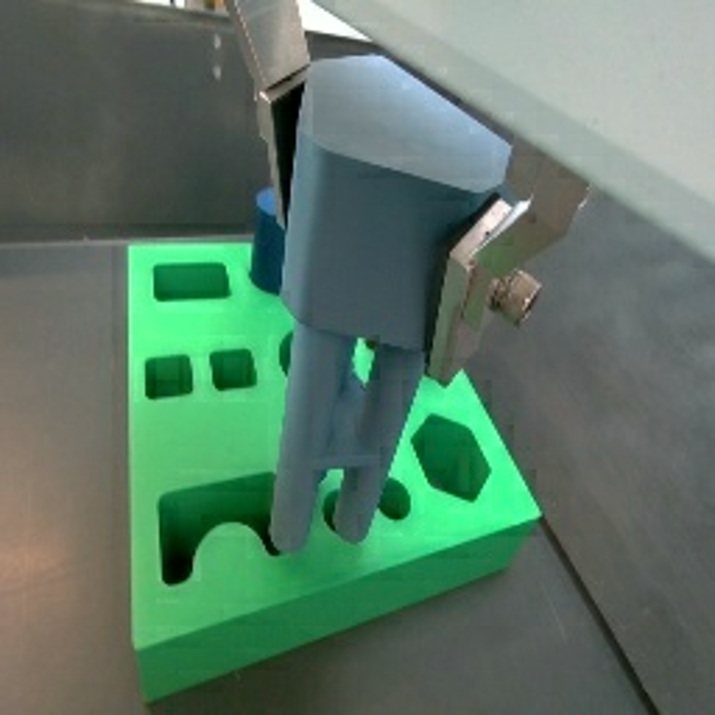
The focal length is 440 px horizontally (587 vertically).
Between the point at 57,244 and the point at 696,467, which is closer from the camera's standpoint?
the point at 696,467

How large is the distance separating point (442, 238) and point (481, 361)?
0.29m

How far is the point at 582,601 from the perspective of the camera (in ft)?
0.98

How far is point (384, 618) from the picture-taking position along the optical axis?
263 millimetres

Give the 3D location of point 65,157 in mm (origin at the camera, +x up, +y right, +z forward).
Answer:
(128, -243, 369)

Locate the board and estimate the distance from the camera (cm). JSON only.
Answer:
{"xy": [196, 601], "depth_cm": 19.6}

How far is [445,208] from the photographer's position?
117 mm

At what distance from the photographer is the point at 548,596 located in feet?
0.97

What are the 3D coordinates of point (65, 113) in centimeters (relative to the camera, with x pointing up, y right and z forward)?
(15.3, -23.6, 35.9)

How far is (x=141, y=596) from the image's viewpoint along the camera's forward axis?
19.2 centimetres

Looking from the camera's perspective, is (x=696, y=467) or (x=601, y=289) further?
(x=601, y=289)

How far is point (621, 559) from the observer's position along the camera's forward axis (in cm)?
29.2

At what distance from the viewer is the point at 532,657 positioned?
269mm

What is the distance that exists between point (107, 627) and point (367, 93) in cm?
23.3

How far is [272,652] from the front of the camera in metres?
0.23

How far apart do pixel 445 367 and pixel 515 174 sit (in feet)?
1.16

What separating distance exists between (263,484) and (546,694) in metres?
0.19
